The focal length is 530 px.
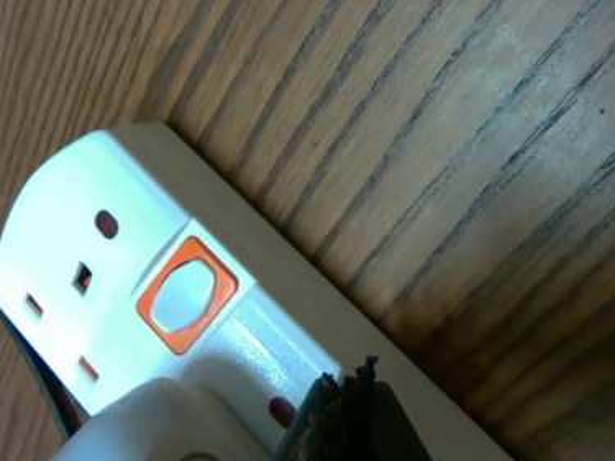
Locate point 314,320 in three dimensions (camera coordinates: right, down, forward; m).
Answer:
(0.002, 0.018, 0.108)

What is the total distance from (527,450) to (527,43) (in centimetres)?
8.0

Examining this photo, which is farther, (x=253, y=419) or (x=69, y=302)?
(x=69, y=302)

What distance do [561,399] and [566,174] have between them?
0.145ft

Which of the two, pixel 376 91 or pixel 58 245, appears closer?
pixel 376 91

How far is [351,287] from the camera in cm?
11.8

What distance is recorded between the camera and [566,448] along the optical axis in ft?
0.333

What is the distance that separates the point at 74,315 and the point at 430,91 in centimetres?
9.8

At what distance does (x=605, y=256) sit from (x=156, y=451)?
0.082 metres

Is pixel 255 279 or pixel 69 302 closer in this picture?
pixel 255 279

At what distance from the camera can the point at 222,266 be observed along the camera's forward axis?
110mm

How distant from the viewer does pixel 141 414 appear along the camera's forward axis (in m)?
0.093

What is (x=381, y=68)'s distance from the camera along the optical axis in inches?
4.00

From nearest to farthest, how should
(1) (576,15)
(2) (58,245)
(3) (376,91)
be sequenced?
(1) (576,15)
(3) (376,91)
(2) (58,245)

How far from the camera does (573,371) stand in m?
0.097

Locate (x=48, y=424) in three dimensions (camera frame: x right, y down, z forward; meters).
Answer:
(-0.096, 0.072, 0.212)

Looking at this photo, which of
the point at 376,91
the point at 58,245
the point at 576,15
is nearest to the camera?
the point at 576,15

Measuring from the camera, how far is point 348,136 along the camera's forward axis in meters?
0.109

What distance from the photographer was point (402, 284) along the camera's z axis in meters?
0.112

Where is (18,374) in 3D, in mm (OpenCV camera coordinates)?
(-107, 54, 213)

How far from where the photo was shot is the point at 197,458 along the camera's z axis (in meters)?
0.091

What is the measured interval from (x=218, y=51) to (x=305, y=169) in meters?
0.034
